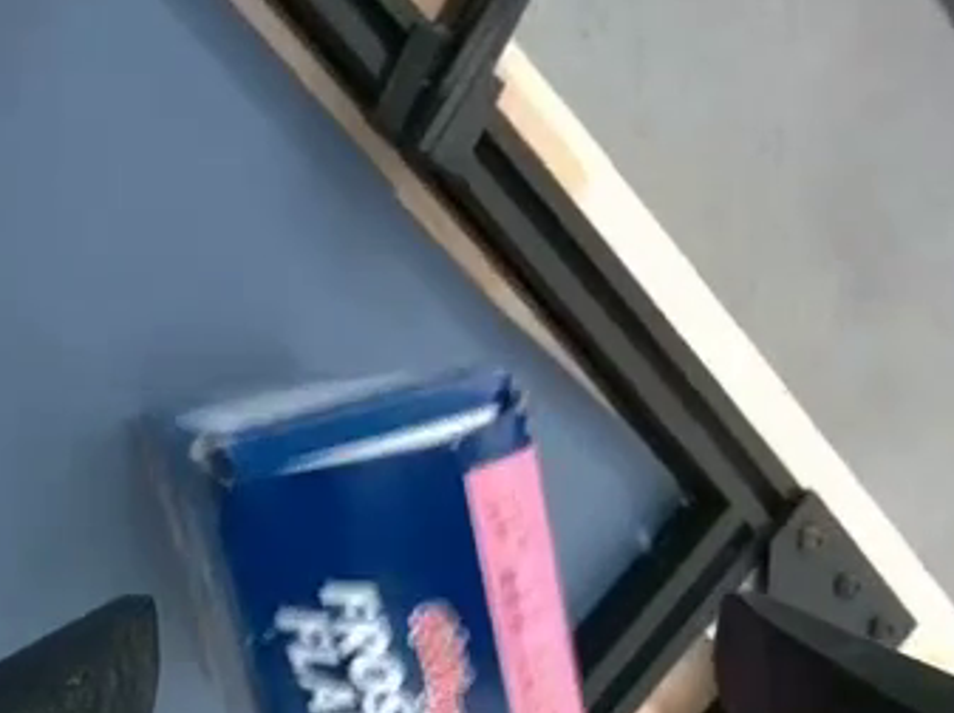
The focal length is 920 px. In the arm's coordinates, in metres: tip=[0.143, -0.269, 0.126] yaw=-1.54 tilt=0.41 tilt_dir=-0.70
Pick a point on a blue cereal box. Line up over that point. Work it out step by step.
Blue cereal box: at (352, 490)
Going straight down, the gripper lands at: (442, 631)
Error right in the picture ≈ -0.011 m
Error up in the picture ≈ 0.018 m
Picture right, in the arm's axes = (cos(yaw), sin(yaw)) = (cos(-1.54), sin(-1.54)) = (0.031, -1.000)
Picture up, in the arm's axes = (-sin(yaw), cos(yaw)) = (1.000, 0.031)
Move = error right × picture right + error up × picture up = -0.011 × (0.031, -1.000) + 0.018 × (1.000, 0.031) = (0.018, 0.012) m
New position = tip + move = (0.143, -0.269) + (0.018, 0.012) = (0.161, -0.257) m
Length of the move = √(0.018² + 0.012²) = 0.022 m
Lined up before the move (within 0.02 m)? 0.022 ≥ 0.02, so no
